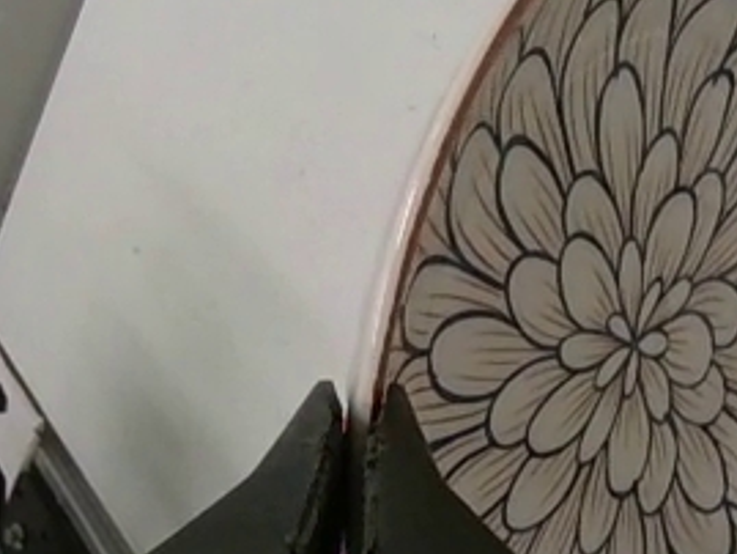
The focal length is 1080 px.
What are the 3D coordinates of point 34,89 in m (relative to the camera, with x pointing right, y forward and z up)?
(-0.251, 0.815, 0.141)

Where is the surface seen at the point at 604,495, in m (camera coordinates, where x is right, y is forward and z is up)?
(0.046, 0.208, -0.042)

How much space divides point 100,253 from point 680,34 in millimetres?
516

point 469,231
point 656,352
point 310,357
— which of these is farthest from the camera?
point 310,357

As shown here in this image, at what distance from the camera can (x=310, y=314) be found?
1.686ft

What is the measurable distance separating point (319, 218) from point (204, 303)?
0.316 ft

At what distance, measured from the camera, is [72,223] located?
687 millimetres

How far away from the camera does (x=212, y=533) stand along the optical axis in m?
0.093

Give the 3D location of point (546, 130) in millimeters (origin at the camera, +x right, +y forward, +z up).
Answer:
(30, 179, 25)

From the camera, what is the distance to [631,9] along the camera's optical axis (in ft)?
0.600

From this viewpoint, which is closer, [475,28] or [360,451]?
[360,451]

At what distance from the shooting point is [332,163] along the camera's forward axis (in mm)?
515

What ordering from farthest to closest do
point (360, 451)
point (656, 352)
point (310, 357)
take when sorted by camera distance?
point (310, 357), point (656, 352), point (360, 451)

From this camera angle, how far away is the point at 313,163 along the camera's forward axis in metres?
0.526

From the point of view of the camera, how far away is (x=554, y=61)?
175 mm

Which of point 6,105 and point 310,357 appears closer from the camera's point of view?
point 310,357

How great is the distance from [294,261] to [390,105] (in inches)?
3.61

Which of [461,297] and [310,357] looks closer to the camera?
[461,297]

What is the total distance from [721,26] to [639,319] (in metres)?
0.058

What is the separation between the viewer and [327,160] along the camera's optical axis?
0.519m

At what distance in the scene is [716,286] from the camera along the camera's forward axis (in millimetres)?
224

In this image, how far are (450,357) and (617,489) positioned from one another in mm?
57

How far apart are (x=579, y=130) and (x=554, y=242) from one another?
0.020 m
